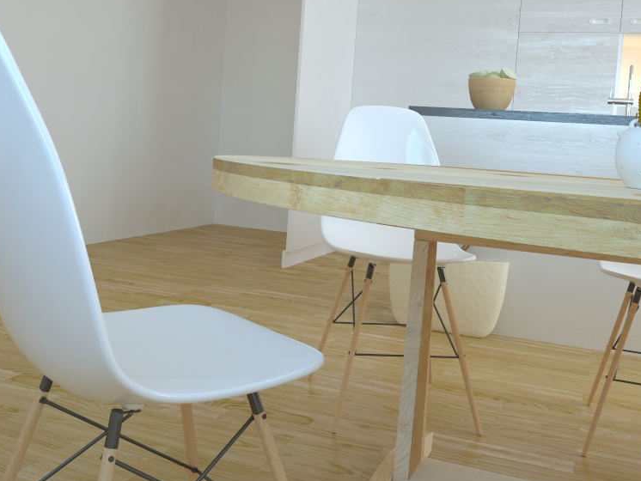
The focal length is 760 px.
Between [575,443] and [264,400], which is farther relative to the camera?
[264,400]

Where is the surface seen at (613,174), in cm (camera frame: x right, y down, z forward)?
(117, -26, 307)

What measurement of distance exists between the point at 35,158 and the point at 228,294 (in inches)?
116

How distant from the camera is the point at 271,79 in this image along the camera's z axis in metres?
6.14

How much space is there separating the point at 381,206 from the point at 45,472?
1.08 meters

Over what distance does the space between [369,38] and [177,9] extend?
147 cm

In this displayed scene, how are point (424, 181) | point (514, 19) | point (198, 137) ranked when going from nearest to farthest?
point (424, 181) → point (514, 19) → point (198, 137)

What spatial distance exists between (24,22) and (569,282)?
3.14m

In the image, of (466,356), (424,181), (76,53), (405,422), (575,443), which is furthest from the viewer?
(76,53)

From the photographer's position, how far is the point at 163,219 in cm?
570

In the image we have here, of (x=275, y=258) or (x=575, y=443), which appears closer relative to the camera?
(x=575, y=443)

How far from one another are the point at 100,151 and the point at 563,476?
3763mm

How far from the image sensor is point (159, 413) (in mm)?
2114

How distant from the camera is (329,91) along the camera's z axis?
4.87 meters

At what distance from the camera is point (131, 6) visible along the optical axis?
4994mm

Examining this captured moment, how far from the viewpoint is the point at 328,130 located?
16.2 feet

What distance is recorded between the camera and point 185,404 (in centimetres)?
127

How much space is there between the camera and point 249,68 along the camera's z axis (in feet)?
20.3

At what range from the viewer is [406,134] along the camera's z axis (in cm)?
249

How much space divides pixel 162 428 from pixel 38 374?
1.86 ft

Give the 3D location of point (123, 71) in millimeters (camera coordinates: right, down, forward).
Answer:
(-1327, -1134, 5001)

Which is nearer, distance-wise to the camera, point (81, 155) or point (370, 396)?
point (370, 396)

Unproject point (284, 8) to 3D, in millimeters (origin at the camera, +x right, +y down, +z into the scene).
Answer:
(-288, -1885, 6038)
